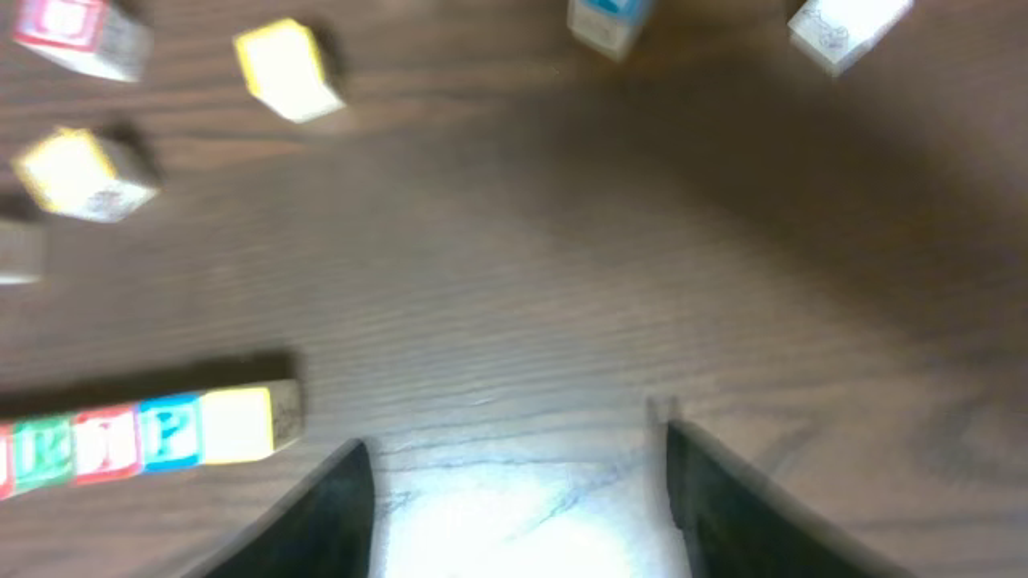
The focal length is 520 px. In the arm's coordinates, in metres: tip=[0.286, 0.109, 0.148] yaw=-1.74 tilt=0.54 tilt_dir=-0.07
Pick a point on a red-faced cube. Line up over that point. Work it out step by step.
Red-faced cube: at (108, 448)
Spot straight below the gripper: (529, 395)
Offset right in the image ≈ -0.187 m
Offset up in the image ≈ -0.024 m
Image right, in the arm's axes = (cos(yaw), sin(yaw)) = (cos(-1.74), sin(-1.74)) = (-0.168, -0.986)
Image up, in the arm's axes = (-sin(yaw), cos(yaw)) = (0.986, -0.168)
Move = offset right × image right + offset up × image up = -0.187 × (-0.168, -0.986) + (-0.024) × (0.986, -0.168) = (0.008, 0.188) m
Goal = tip + move = (0.286, 0.109) + (0.008, 0.188) = (0.294, 0.297) m
Length of the move = √(0.008² + 0.188²) = 0.188 m
Already lined up (within 0.02 m)? 0.188 ≥ 0.02, so no
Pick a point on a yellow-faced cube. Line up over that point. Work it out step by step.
Yellow-faced cube: at (251, 416)
Spot straight below the gripper: (529, 395)
Offset right in the image ≈ -0.121 m
Offset up in the image ≈ -0.009 m
Image right, in the arm's axes = (cos(yaw), sin(yaw)) = (cos(-1.74), sin(-1.74)) = (-0.168, -0.986)
Image up, in the arm's axes = (-sin(yaw), cos(yaw)) = (0.986, -0.168)
Move = offset right × image right + offset up × image up = -0.121 × (-0.168, -0.986) + (-0.009) × (0.986, -0.168) = (0.011, 0.121) m
Goal = tip + move = (0.286, 0.109) + (0.011, 0.121) = (0.297, 0.230) m
Length of the move = √(0.011² + 0.121²) = 0.121 m
Already lined up (within 0.02 m)? 0.121 ≥ 0.02, so no
